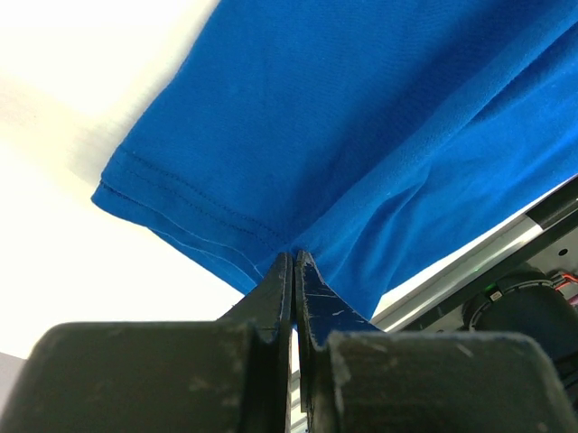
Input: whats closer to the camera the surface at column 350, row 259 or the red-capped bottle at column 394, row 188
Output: Not in the image.
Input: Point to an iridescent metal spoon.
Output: No iridescent metal spoon visible.
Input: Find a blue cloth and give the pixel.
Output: column 360, row 134
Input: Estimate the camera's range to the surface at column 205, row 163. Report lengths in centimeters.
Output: 17.1
